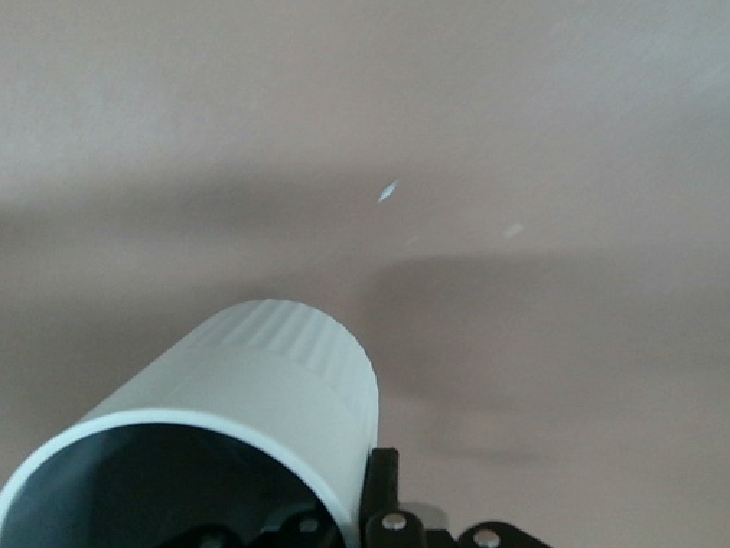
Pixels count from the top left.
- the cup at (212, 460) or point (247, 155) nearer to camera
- the cup at (212, 460)
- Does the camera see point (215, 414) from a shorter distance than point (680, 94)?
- yes
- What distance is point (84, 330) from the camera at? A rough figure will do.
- approximately 32 cm
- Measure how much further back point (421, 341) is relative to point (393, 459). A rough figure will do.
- approximately 13 cm
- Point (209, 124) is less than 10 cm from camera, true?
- no
